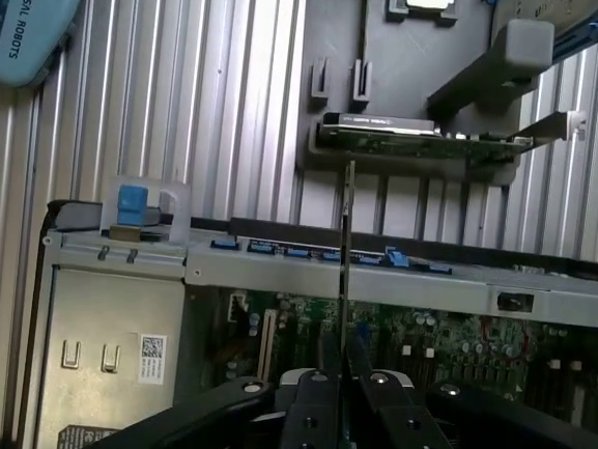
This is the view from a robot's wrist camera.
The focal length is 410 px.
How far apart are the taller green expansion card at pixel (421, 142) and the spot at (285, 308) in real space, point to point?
18.0 cm

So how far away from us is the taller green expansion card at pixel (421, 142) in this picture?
31.1 cm

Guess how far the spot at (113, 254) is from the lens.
20.6 cm

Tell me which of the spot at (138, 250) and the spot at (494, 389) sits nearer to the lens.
The spot at (138, 250)

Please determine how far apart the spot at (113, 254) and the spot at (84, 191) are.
19.1 cm

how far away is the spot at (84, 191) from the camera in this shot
36.4 cm

